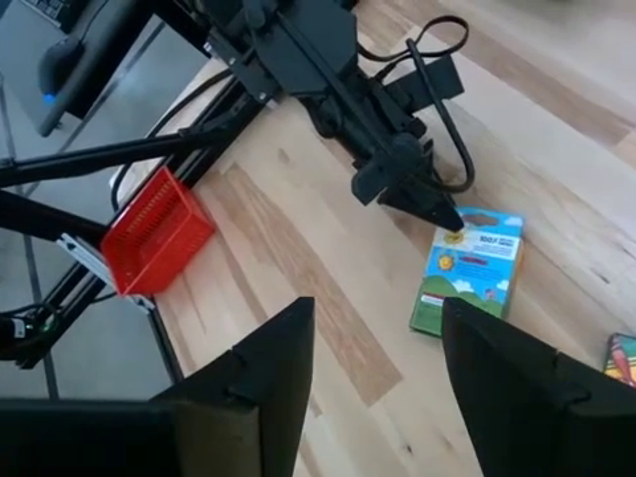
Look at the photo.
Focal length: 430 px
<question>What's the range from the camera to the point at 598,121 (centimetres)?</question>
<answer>about 36.3cm</answer>
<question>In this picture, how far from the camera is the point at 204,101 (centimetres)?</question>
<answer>about 67.8cm</answer>
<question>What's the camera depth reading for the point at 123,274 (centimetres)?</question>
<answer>about 59.3cm</answer>
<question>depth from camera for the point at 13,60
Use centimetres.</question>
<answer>about 100.2cm</answer>
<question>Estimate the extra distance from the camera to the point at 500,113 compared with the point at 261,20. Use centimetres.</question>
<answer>about 14.4cm</answer>
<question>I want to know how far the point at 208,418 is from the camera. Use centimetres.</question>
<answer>about 4.5cm</answer>
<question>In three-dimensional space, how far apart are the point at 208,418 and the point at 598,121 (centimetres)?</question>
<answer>about 42.6cm</answer>
